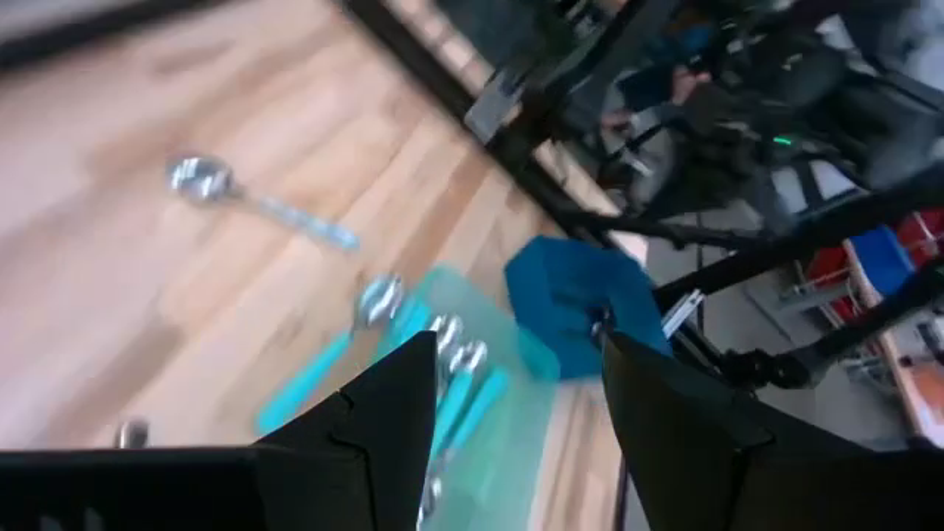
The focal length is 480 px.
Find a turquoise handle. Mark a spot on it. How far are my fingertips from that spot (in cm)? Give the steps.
Where the fingertips would meet: pixel (521, 353), depth ≈ 11.0 cm
Turquoise handle: pixel (289, 400), depth ≈ 38.4 cm
Forward = object depth − fingertip depth = 38.4 − 11.0 = 27.4 cm
Right of the fingertips ≈ -16.1 cm
Down from the fingertips ≈ 8.6 cm
Distance = √(forward² + right² + down²) = √(27.4² + (-16.1)² + 8.6²) = 32.9 cm
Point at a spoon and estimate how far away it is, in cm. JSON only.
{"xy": [201, 179], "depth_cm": 41.7}
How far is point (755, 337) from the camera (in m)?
3.224
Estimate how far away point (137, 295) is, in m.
0.351
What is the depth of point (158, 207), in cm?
38.6
